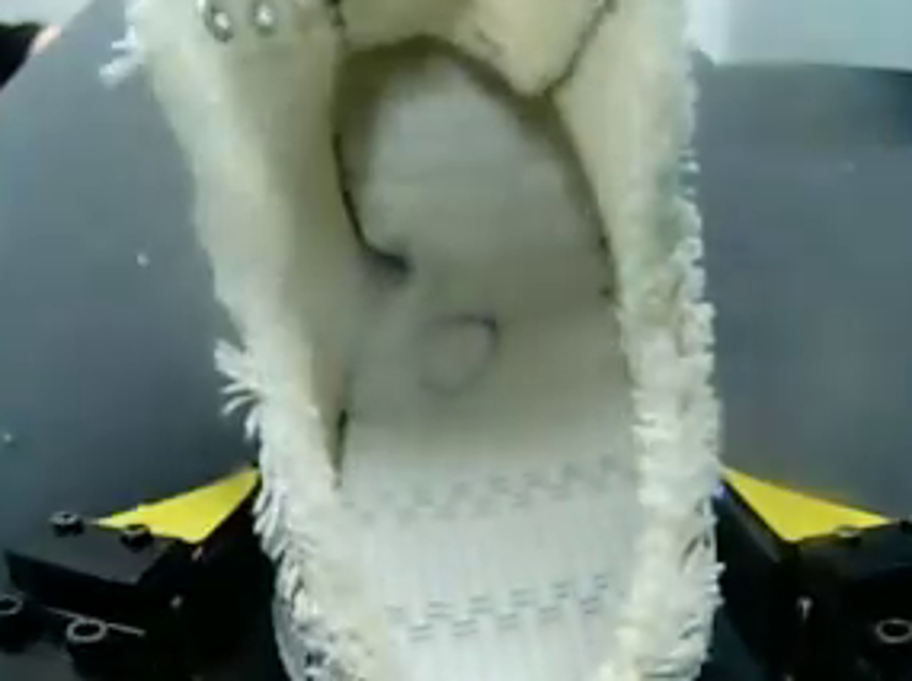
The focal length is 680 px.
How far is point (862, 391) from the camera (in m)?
0.16
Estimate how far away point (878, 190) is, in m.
0.24
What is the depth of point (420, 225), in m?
0.14
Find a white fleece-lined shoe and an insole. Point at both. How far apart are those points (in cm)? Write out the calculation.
White fleece-lined shoe: at (449, 382), depth ≈ 12.4 cm
Insole: at (484, 449), depth ≈ 11.3 cm
Difference in the image plane ≈ 1.2 cm
Depth difference = 12.4 - 11.3 = 1.1 cm
Distance = √(difference in the image plane² + depth difference²) = √(1.2² + 1.1²) = 1.6 cm
